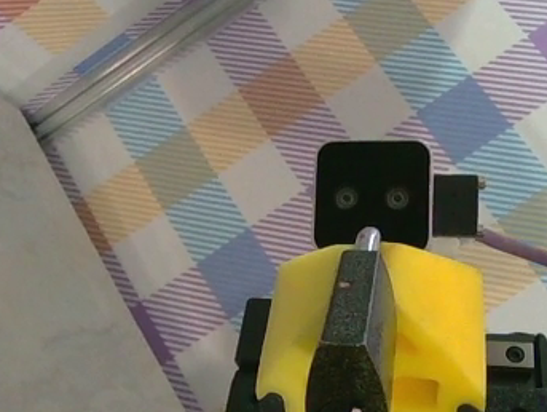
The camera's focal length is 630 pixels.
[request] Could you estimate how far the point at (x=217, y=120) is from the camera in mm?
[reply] 888
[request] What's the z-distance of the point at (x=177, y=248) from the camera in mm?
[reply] 858
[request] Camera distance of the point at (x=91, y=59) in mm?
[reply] 894
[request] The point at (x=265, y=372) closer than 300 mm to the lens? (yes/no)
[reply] yes
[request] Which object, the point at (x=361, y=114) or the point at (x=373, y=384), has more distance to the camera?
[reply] point at (x=361, y=114)
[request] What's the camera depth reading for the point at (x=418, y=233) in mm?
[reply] 214
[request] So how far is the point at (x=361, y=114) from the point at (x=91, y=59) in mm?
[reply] 376
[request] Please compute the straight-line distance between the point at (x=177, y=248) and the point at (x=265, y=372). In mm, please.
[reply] 728
